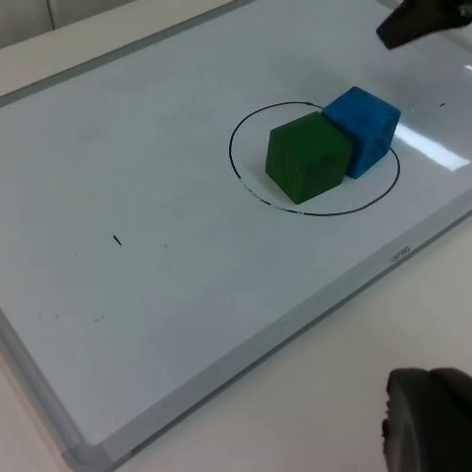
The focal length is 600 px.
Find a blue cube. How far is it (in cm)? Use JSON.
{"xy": [364, 127], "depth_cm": 50.4}
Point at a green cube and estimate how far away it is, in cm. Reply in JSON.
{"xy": [307, 158], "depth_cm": 48.3}
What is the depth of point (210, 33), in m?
0.694
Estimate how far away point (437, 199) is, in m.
0.521
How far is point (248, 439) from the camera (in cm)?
39.1
